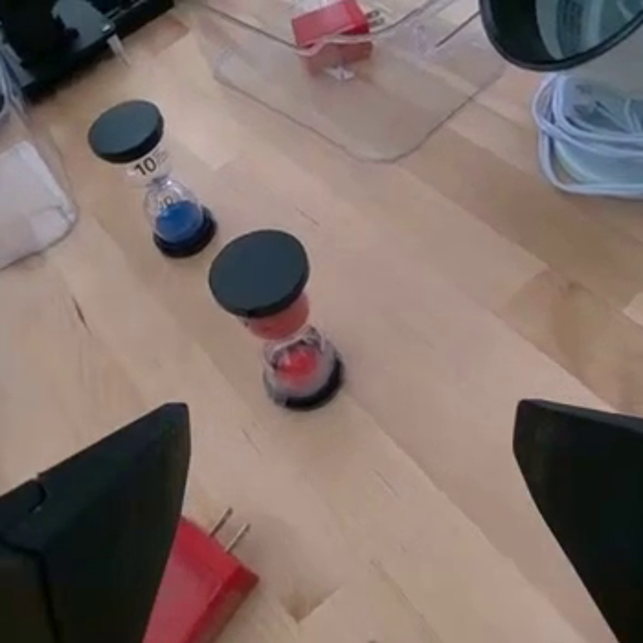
In order to align with the red sand timer at (259, 272), should the arm translate left or right? Use a full sentence. -> The lateral correction needed for the red sand timer at (259, 272) is to the left.
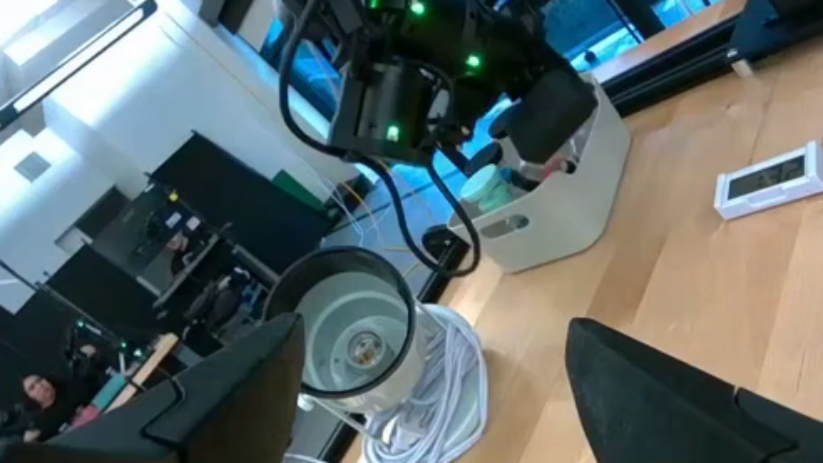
In order to align with the small display at (785, 171), should the arm translate left or right? Use a full sentence. -> The lateral correction needed for the small display at (785, 171) is to the right.
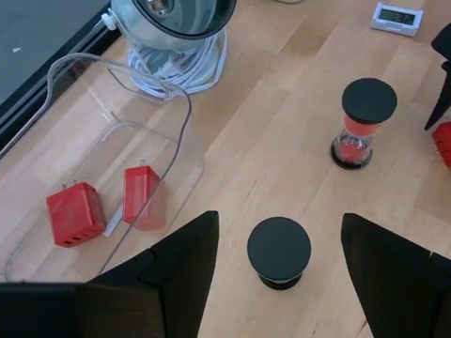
In order to align with the red plug block at (73, 205), should the arm translate left or right? Use a full sentence. -> The lateral correction needed for the red plug block at (73, 205) is to the left.
